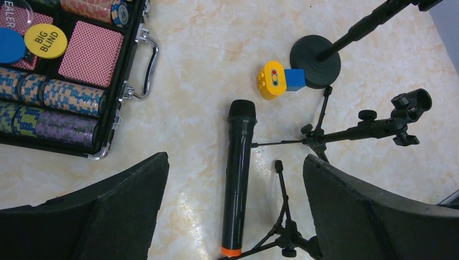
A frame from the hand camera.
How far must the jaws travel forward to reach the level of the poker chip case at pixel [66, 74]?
Around 19 cm to go.
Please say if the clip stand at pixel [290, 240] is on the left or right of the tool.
From what I can see, right.
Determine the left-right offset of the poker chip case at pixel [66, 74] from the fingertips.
24 cm left to line up with the poker chip case at pixel [66, 74].
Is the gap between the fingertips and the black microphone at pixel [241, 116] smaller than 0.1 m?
no
